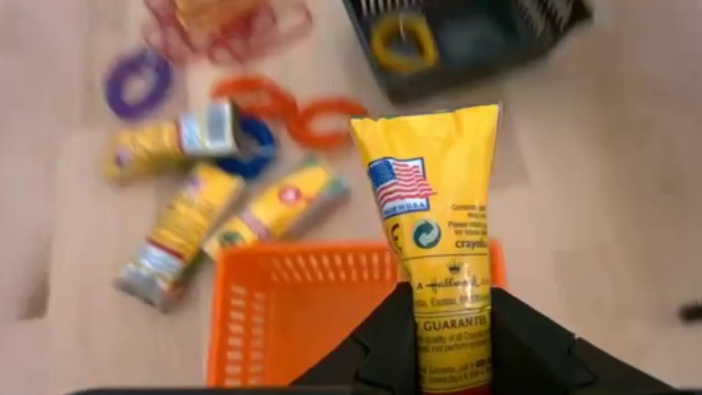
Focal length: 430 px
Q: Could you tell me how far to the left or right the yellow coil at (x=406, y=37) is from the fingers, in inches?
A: Roughly 0.4 inches left.
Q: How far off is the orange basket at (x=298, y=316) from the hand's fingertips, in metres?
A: Close to 0.184 metres.
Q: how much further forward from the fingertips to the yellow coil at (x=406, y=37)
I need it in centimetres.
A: Estimated 26.5 centimetres.
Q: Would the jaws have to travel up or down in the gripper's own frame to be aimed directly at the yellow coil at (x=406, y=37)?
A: It's up in the gripper's frame.
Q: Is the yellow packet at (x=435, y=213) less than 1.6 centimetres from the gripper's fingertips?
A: No
